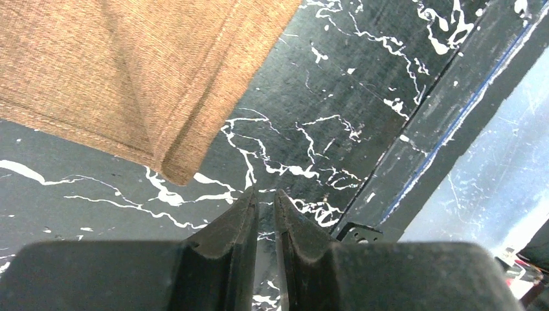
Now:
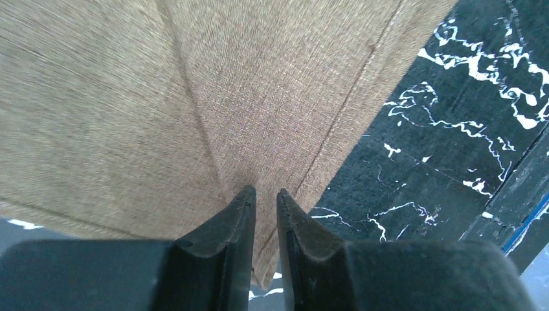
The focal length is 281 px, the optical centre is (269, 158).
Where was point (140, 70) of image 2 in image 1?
out of view
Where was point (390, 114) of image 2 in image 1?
[318, 15]
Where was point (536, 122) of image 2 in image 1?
[447, 48]
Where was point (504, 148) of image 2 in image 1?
[420, 70]
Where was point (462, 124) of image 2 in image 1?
[384, 38]
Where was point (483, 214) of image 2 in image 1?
[401, 136]
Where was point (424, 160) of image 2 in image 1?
[349, 71]
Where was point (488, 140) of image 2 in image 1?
[406, 60]
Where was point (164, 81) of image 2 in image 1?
out of view
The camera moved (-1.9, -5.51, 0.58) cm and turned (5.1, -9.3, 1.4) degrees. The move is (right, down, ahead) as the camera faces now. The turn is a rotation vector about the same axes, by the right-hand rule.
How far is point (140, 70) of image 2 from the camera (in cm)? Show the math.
In image 1: out of view, so can't triangulate
Depth ≈ 14.1 cm
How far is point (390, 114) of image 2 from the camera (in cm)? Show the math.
In image 1: (318, 15)
Lens distortion: small
Corrected for the turn = (318, 15) rotated by (-5.1, 9.3, -1.4) degrees = (360, 38)
Disparity in y = 38 − 114 = -76 px
Pixels from centre = 38 − 158 = -120 px
Depth = (focal length × move down − pixels from centre × move ahead) ÷ disparity = (281 × (-5.51) − (-120) × 0.58) ÷ (-76) = (-1548.31 − (-69.6)) ÷ (-76) = -1478.71 ÷ (-76) = 19.5 cm
